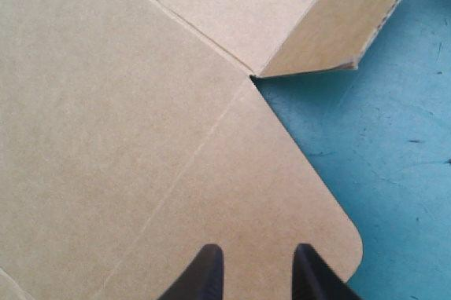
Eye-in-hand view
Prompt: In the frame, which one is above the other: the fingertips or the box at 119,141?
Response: The box at 119,141

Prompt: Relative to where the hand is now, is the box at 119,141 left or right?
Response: Left

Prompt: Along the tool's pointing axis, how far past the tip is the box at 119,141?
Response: Approximately 10.0 cm

